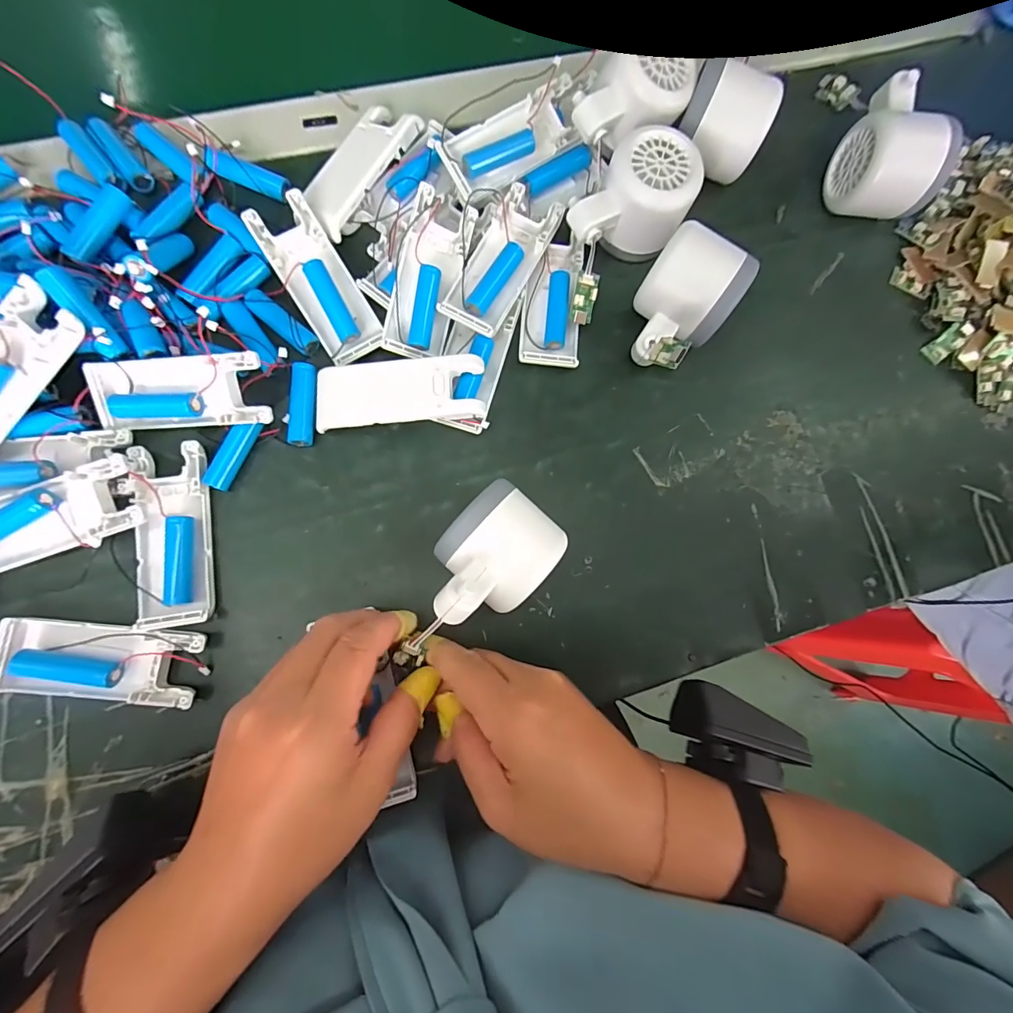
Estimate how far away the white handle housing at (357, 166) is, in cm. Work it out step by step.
Edge pixels: (417, 115), (327, 236)
Physical size ≈ 10.0 cm
Size in pixels = √((417 − 327)² + (236 − 115)²) = 151 px
Focal length ≈ 460 px
Distance = focal length × physical size ÷ size in pixels = 460 × 10.0 ÷ 151 = 30.5 cm
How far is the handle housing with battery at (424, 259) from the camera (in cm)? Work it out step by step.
Edge pixels: (446, 200), (406, 356)
Physical size ≈ 10.3 cm
Size in pixels = √((446 − 406)² + (356 − 200)²) = 161 px
Distance = focal length × physical size ÷ size in pixels = 460 × 10.3 ÷ 161 = 29.4 cm
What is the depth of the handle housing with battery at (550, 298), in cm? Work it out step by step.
Edge pixels: (553, 243), (548, 366)
Physical size ≈ 8.3 cm
Size in pixels = √((553 − 548)² + (366 − 243)²) = 123 px
Distance = focal length × physical size ÷ size in pixels = 460 × 8.3 ÷ 123 = 31.0 cm
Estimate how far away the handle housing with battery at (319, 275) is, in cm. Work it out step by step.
Edge pixels: (252, 209), (347, 364)
Physical size ≈ 11.4 cm
Size in pixels = √((347 − 252)² + (364 − 209)²) = 182 px
Distance = focal length × physical size ÷ size in pixels = 460 × 11.4 ÷ 182 = 28.8 cm
